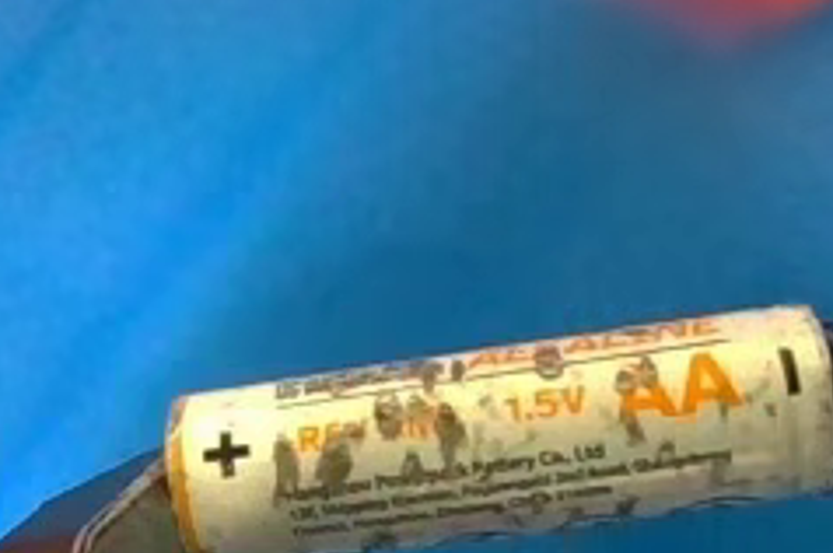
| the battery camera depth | 0.095 metres |
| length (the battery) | 0.046 metres |
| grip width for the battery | 0.013 metres |
